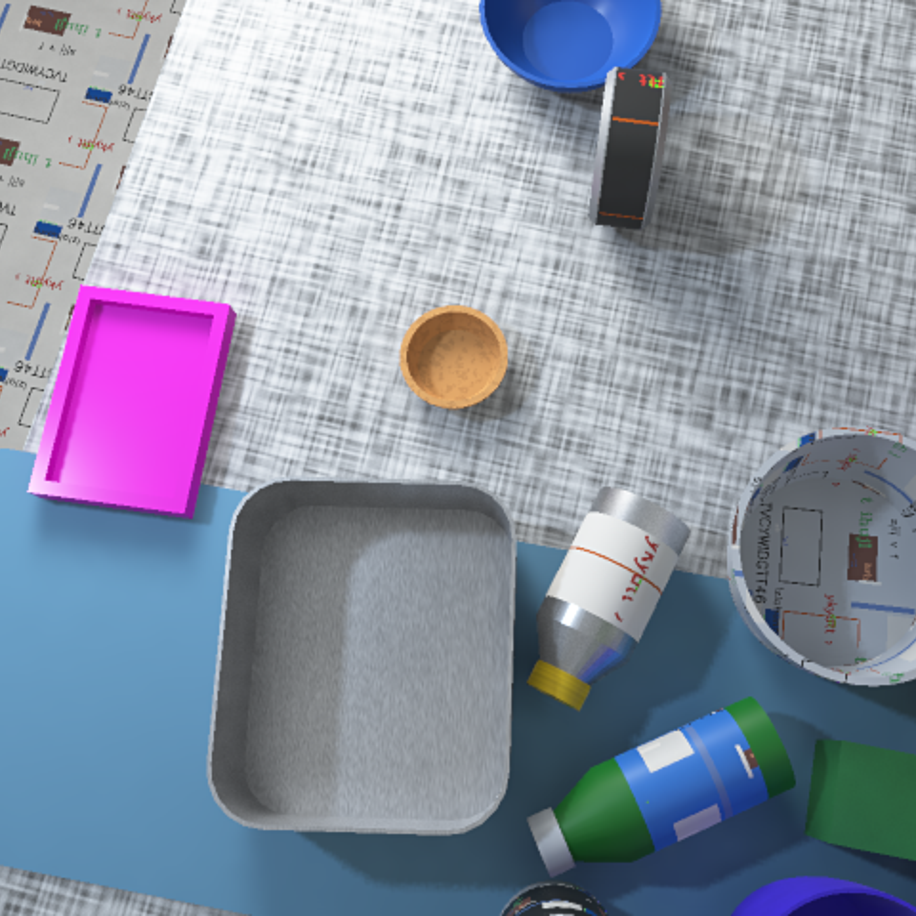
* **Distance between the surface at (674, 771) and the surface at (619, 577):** 9.6cm
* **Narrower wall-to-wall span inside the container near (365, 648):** 13.6cm
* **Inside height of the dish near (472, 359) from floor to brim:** 1.5cm
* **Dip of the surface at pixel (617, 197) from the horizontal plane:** 67 degrees
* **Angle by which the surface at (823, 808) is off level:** 90 degrees
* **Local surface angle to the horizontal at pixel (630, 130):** 17 degrees
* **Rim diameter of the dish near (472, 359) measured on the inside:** 5.2cm
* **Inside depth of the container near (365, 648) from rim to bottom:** 6.2cm
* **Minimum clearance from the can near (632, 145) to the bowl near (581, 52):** 0.5cm
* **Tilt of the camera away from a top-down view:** 15 degrees
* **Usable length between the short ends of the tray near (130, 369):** 10.6cm
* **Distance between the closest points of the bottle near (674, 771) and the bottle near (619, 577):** 2.7cm
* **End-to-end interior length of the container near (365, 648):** 16.2cm
